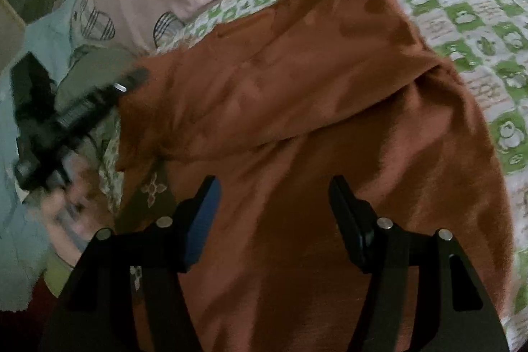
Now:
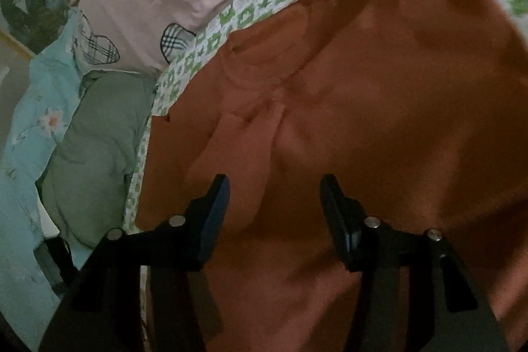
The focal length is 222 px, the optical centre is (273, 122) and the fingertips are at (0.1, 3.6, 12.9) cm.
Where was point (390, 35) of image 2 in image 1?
[323, 28]
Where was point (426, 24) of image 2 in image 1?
[347, 22]
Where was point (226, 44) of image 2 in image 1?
[212, 32]
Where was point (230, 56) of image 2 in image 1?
[214, 40]
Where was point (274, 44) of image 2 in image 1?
[248, 34]
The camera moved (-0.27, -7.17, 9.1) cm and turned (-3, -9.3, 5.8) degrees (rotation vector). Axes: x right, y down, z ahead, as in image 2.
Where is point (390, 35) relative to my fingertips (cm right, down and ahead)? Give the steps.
Match in image 1: (323, 28)
Lens distortion: too large to triangulate
Estimated depth ≈ 14.9 cm
Right of the camera ≈ 9.3 cm
Down from the camera ≈ -7.0 cm
Offset = (right, down, depth) − fingertips = (9.3, -7.0, 14.9) − (0.1, 3.6, 12.9) = (9.2, -10.6, 2.0) cm
Between the fingers? no
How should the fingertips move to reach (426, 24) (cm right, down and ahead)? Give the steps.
Match in image 1: (347, 22)
Lens distortion: too large to triangulate
Estimated depth ≈ 12.4 cm
Right of the camera ≈ 11.4 cm
Down from the camera ≈ -7.3 cm
Offset = (right, down, depth) − fingertips = (11.4, -7.3, 12.4) − (0.1, 3.6, 12.9) = (11.3, -10.9, -0.5) cm
Between the fingers? no
